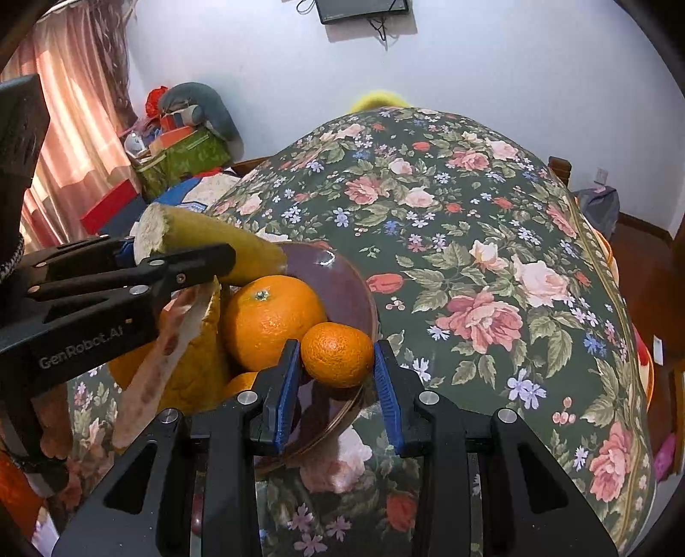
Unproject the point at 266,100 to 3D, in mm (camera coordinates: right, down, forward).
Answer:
(-381, -1030, 1187)

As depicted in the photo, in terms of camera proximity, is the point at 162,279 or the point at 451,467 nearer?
the point at 451,467

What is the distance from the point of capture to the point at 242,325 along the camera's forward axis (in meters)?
0.14

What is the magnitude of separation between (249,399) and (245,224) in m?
0.31

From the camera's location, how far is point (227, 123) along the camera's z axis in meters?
1.27

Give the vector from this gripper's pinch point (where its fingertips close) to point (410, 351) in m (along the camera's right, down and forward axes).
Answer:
(0.043, 0.003, 0.019)

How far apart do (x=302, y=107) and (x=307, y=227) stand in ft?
4.18

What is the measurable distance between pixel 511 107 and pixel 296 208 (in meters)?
1.23

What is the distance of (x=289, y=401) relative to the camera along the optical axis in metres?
0.08

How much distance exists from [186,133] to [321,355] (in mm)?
1660

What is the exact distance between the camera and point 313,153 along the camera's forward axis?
0.43 metres

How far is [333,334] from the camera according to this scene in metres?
0.11

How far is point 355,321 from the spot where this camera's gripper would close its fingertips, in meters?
0.03

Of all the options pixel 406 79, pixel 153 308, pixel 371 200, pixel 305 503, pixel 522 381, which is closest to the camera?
pixel 153 308

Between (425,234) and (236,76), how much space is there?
156.2cm

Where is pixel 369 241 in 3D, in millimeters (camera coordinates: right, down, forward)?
(33, -40, 250)

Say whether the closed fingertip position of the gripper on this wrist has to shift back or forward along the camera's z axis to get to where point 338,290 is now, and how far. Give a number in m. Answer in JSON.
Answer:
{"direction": "forward", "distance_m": 0.051}

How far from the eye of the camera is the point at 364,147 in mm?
373

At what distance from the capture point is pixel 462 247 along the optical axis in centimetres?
21.4

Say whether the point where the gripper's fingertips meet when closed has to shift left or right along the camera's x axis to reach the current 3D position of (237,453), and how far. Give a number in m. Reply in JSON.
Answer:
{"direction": "left", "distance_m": 0.026}

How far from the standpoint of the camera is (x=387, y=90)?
0.99 metres

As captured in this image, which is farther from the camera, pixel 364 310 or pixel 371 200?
pixel 371 200

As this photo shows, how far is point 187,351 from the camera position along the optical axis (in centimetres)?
10.2

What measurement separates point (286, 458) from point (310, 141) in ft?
1.67

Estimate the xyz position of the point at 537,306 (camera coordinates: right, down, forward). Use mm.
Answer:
(149, 17, 153)

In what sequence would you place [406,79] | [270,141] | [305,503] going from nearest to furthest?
1. [305,503]
2. [406,79]
3. [270,141]

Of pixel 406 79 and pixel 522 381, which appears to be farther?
pixel 406 79
